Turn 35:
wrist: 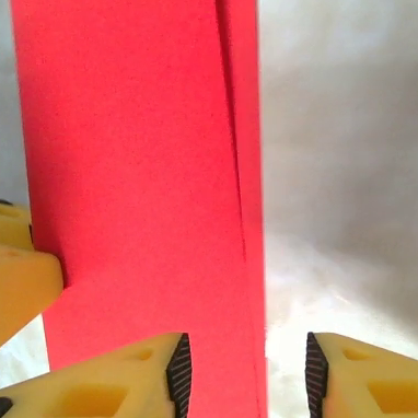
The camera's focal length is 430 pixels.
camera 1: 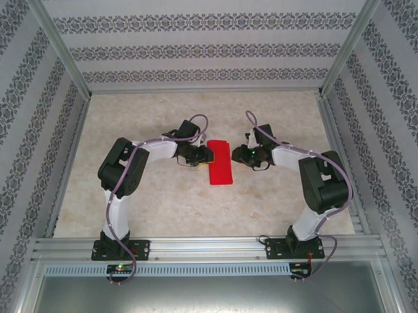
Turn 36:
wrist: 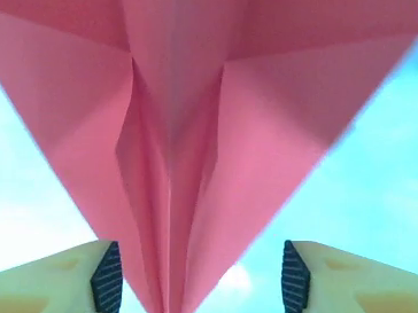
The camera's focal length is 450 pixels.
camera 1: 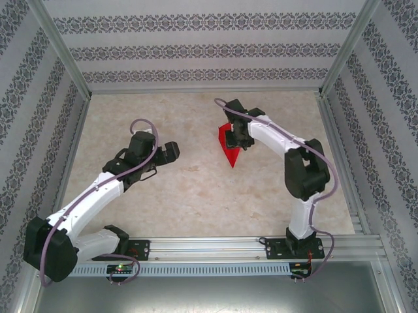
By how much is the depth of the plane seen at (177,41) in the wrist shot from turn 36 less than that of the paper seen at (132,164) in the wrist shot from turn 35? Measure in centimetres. 3.2 centimetres.
